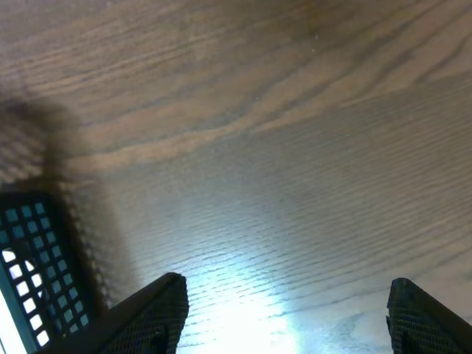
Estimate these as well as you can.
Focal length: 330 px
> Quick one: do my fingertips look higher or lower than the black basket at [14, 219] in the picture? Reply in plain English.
The fingertips are lower in the picture.
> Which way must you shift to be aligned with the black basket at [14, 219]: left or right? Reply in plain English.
In the photo, the black basket at [14, 219] is found to the left of the gripper.
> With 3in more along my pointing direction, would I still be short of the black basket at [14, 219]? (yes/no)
Yes
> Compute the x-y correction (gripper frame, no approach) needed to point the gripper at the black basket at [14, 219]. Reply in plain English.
The alignment correction needed for the black basket at [14, 219] in the gripper frame is 7.4in left and 1.9in down.
